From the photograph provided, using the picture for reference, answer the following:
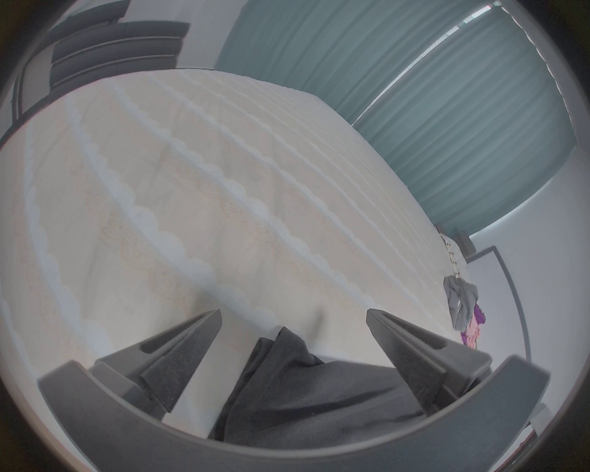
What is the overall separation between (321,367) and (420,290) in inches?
12.81

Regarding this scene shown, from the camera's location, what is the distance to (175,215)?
104 mm

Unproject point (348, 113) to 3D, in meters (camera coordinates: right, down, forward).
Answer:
(0.454, -1.019, 1.089)

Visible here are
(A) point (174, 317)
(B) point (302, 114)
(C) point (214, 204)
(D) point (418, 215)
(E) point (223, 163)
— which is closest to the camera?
(A) point (174, 317)

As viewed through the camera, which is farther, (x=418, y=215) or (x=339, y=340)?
(x=418, y=215)

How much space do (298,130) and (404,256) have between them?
1.202 ft

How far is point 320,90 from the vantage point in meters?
1.045

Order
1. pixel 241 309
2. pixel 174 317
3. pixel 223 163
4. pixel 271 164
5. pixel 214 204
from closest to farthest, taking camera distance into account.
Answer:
pixel 174 317 < pixel 241 309 < pixel 214 204 < pixel 223 163 < pixel 271 164

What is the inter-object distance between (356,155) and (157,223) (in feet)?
1.877

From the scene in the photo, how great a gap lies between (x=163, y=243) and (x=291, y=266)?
0.105 metres

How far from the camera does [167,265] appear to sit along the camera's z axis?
8.7 centimetres

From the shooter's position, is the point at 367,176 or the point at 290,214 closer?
the point at 290,214

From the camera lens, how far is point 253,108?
258mm

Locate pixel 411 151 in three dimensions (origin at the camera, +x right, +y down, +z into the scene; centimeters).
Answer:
(99.3, -71.4, 106.0)

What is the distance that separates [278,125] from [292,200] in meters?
0.194

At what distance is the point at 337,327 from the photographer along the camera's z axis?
13.9cm

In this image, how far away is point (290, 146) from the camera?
250mm

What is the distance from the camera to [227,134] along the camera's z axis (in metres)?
0.180

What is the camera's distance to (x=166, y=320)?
2.89 inches

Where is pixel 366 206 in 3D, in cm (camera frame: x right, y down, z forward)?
(14.8, -6.1, 30.7)

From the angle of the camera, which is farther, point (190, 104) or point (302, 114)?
point (302, 114)

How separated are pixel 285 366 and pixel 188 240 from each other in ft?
0.374

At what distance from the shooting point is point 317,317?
13.3 centimetres
